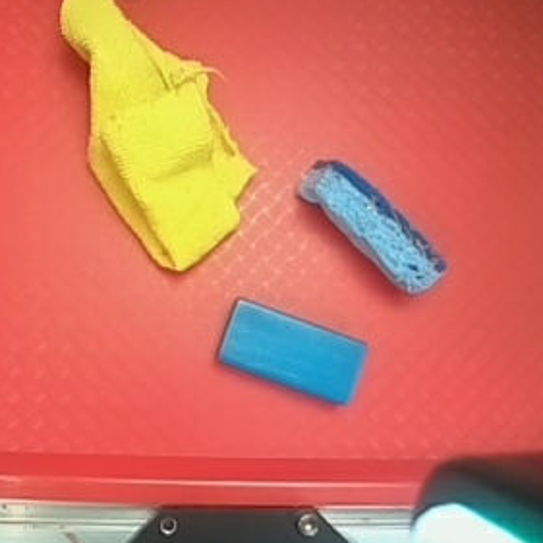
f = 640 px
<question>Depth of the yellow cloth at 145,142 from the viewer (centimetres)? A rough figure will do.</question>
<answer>27 cm</answer>
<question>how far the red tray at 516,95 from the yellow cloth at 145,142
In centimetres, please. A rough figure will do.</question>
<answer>19 cm</answer>
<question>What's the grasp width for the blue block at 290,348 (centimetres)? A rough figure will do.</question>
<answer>3 cm</answer>
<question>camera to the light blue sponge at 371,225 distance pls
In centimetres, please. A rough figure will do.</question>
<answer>28 cm</answer>
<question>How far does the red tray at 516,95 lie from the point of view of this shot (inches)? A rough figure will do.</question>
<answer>12 in</answer>
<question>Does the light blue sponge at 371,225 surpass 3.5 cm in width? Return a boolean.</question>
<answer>false</answer>
